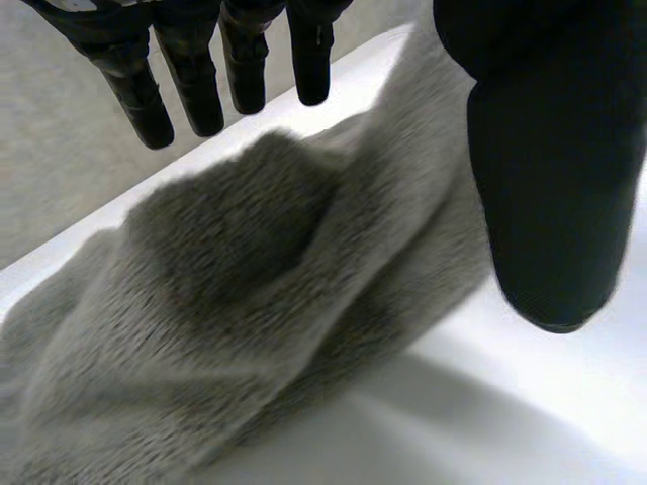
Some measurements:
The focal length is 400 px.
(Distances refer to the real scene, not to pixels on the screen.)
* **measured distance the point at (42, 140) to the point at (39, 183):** 0.065 m
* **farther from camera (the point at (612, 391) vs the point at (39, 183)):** the point at (39, 183)
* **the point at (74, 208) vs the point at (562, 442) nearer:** the point at (562, 442)
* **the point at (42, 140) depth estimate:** 0.595 m
